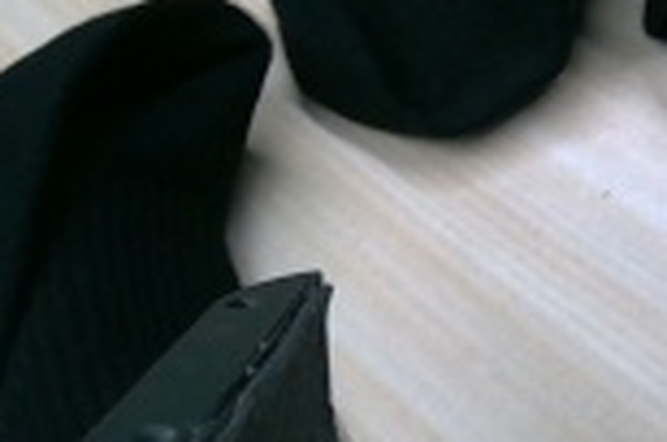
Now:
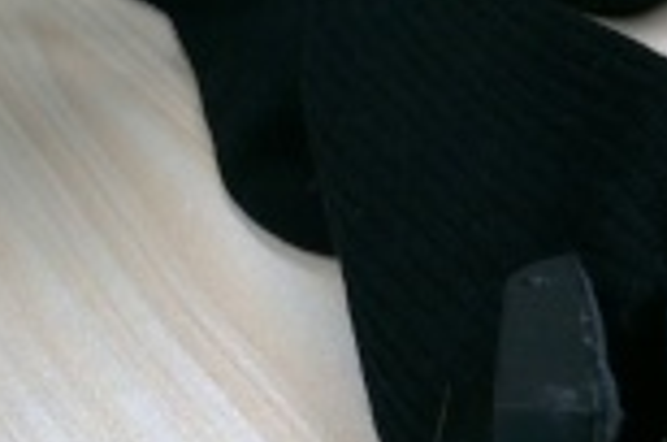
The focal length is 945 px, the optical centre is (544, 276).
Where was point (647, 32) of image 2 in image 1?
[481, 156]
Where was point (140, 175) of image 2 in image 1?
out of view
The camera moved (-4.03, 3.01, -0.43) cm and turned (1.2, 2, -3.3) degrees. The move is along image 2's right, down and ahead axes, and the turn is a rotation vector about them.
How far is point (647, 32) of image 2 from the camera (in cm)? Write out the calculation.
Match in image 1: (481, 156)
Lens distortion: small
Corrected for the turn = (481, 156) rotated by (-1.2, -2, 3.3) degrees = (454, 171)
Shift in x = 454 - 647 = -193 px
Pixels from centre = 454 - 544 = -90 px
Depth = (focal length * move right - pixels from centre * move ahead) / shift = (945 * (-4.03) - (-90) * (-0.43)) / (-193) = (-3808.35 - 38.7) / (-193) = -3847.05 / (-193) = 19.9 cm
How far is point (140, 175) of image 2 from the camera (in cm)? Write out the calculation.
Match in image 1: out of view, so can't triangulate
Depth by eye ~ 20.6 cm
